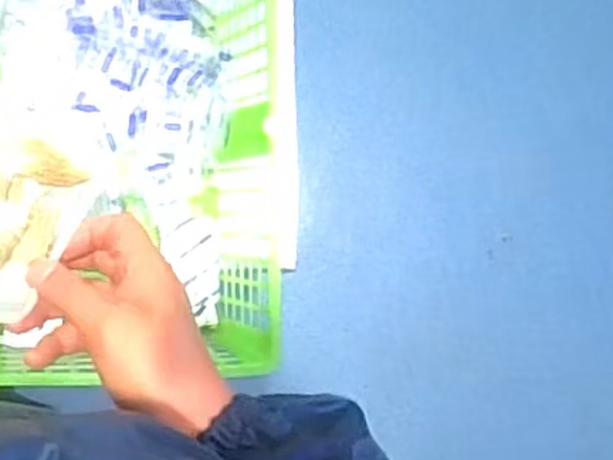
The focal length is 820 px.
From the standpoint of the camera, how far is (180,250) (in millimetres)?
642

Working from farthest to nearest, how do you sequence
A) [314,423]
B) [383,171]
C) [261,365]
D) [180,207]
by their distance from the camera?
[383,171] > [180,207] > [261,365] > [314,423]

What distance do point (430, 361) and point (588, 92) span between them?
576 millimetres

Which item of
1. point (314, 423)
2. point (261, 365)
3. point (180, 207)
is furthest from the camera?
point (180, 207)

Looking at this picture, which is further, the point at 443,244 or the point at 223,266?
the point at 443,244

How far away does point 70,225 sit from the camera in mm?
447

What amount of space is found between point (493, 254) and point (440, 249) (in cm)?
10.0

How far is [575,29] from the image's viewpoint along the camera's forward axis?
65.46 inches

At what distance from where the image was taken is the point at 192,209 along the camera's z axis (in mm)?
643

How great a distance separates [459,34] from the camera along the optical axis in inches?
63.28

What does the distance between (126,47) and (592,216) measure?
3.995 ft

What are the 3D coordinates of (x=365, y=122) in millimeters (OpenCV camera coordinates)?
(96, -197, 1546)

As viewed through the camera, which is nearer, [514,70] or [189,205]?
[189,205]

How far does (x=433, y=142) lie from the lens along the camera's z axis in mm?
1578

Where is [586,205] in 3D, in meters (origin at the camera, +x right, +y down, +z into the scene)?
(0.485, -0.051, 1.641)

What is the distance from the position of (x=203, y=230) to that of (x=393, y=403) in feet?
3.050

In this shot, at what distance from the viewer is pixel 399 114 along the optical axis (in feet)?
5.116

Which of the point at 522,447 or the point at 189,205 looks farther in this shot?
the point at 522,447

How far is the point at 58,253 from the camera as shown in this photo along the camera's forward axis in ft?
1.433

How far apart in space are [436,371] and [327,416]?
115.3 cm

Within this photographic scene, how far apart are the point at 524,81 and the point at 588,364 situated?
0.520m

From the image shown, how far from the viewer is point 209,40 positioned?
634 mm

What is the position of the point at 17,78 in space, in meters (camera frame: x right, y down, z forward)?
(-0.222, -0.117, 0.598)
